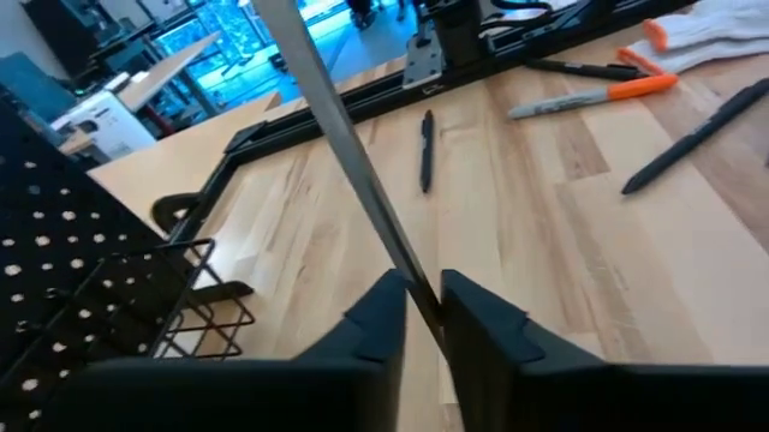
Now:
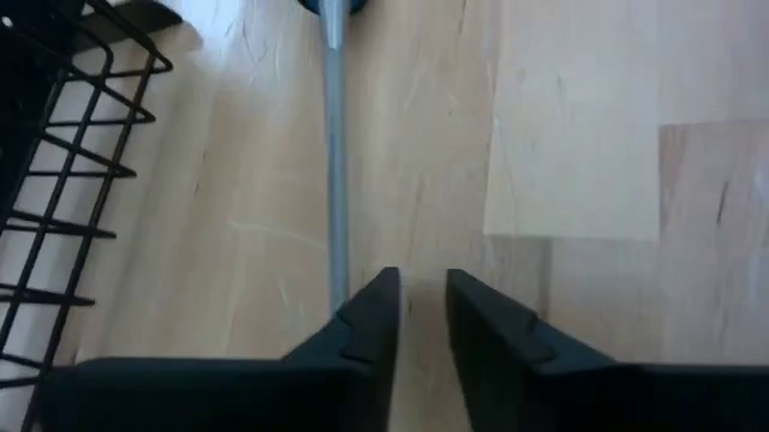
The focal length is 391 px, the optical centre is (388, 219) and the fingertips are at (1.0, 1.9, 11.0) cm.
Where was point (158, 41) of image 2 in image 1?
[244, 303]
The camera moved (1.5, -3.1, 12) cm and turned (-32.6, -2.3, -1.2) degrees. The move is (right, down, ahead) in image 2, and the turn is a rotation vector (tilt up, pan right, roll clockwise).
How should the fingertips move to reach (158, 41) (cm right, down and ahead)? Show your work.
In image 1: (244, 303)
Lens distortion: small
Corrected for the turn = (244, 303) rotated by (32.6, 2.3, 1.2) degrees = (257, 70)
Parallax in x = 257 - 158 = 99 px
Pixels from centre = 257 - 388 = -131 px
Depth = (focal length × move right - pixels from centre × move ahead) / parallax = (391 × 1.5 - (-131) × 12) / 99 = (586.5 - (-1572)) / 99 = 2158.5 / 99 = 21.8 cm
Right of the camera ≈ -13.0 cm
Down from the camera ≈ -10.1 cm
From the fingertips = (right, down, depth) - fingertips = (-13.0, -10.1, 21.8) - (1.0, 1.9, 11.0) = (-14.0, -12.0, 10.8) cm
Between the fingers? no
